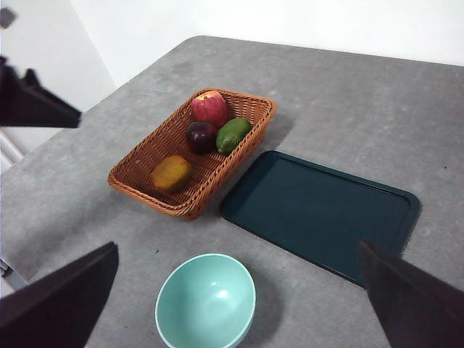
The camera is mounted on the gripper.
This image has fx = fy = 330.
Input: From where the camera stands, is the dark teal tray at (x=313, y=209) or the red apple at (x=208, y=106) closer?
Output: dark teal tray
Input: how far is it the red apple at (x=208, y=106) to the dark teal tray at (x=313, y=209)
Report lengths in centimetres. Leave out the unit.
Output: 27.5
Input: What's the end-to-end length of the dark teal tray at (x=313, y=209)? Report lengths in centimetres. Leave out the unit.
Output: 26.6
